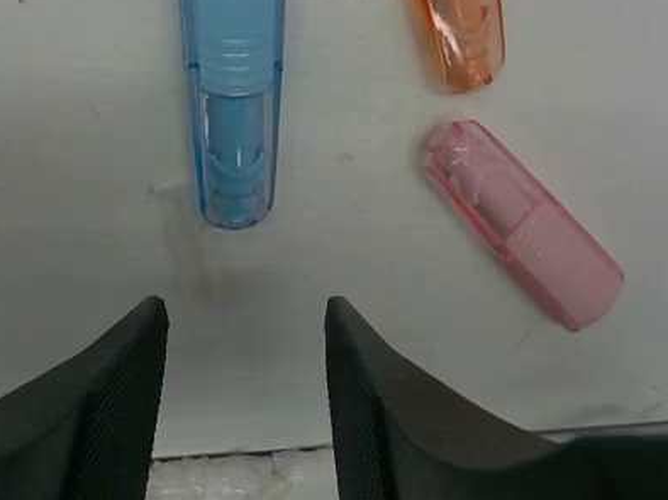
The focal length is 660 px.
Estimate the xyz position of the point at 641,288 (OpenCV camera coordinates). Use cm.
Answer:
(10.7, 1.3, 24.0)

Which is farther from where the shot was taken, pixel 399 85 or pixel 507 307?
pixel 507 307

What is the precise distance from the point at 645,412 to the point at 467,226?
0.112 meters

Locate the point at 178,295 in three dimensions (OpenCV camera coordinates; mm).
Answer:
(-45, 13, 188)

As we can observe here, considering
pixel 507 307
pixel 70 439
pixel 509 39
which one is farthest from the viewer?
pixel 507 307

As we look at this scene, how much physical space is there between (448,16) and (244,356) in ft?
0.370

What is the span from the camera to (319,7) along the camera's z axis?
0.579ft

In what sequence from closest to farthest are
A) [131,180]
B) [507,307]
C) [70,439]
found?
[70,439] → [131,180] → [507,307]

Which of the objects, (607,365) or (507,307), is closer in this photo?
(507,307)

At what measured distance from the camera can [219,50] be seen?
159 millimetres

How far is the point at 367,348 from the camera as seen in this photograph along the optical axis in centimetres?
11.4

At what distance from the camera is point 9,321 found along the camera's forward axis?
175 mm

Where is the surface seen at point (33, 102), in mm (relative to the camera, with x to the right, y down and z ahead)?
(-77, -38, 161)

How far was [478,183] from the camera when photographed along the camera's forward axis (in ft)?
0.644

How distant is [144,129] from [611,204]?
15.2 centimetres

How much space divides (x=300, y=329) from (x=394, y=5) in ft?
0.320

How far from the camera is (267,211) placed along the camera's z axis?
18.0 centimetres

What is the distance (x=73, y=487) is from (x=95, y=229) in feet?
0.346

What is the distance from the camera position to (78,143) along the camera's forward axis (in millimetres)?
167

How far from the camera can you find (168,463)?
202 mm

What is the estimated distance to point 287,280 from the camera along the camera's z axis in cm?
19.7

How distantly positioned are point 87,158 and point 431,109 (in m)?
0.098

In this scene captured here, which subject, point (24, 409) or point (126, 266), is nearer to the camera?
point (24, 409)
